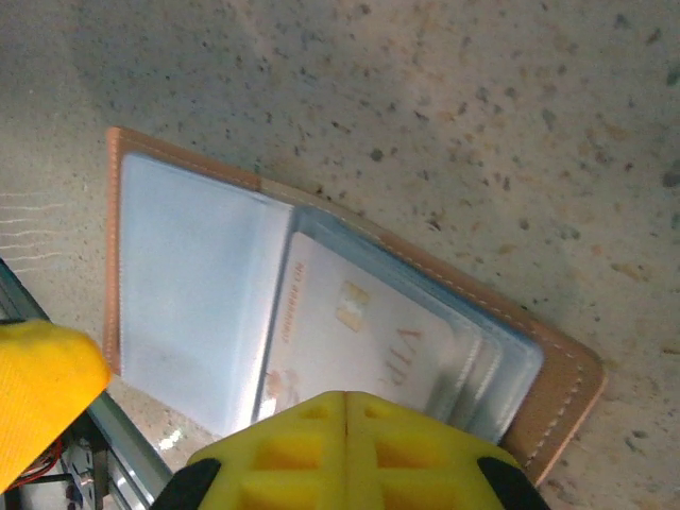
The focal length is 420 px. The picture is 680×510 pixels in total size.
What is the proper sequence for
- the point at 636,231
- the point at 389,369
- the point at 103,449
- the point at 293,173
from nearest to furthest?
the point at 636,231 → the point at 389,369 → the point at 293,173 → the point at 103,449

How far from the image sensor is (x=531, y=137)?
0.272ft

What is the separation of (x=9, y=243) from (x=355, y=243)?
1.662ft

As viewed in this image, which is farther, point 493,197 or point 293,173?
point 293,173

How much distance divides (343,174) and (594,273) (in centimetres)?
6.7

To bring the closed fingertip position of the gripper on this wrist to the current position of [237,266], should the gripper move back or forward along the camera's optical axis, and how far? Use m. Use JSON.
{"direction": "forward", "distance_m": 0.038}

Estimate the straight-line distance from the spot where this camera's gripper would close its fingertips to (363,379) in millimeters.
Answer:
16

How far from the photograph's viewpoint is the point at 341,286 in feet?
0.362

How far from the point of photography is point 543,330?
86 mm

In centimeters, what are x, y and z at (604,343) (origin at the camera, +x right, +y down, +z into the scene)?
(5.1, 1.6, 7.9)

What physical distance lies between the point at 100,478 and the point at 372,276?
0.336 m

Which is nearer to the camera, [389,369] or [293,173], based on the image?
[389,369]

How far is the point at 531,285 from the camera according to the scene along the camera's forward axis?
87 millimetres

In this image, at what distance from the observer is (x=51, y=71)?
0.906 ft

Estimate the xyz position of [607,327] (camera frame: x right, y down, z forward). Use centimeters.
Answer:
(5.1, 1.3, 7.9)

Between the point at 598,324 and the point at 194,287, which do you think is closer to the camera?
the point at 598,324

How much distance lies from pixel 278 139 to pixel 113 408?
0.841ft

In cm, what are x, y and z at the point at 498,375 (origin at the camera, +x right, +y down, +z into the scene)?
(3.2, 2.4, 8.5)

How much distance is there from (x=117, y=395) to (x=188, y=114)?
8.04 inches

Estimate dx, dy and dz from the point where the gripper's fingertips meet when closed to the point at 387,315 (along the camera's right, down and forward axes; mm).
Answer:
(10, -21, 8)

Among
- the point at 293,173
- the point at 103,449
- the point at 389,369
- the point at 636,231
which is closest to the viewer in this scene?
the point at 636,231

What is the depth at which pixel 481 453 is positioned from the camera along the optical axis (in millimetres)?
64

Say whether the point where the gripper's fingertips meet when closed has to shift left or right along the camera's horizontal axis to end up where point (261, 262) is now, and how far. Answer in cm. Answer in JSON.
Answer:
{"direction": "left", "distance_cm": 2.6}

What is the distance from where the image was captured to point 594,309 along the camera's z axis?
0.080 m

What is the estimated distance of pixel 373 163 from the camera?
110 millimetres

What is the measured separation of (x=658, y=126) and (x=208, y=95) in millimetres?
141

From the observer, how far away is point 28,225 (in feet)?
1.252
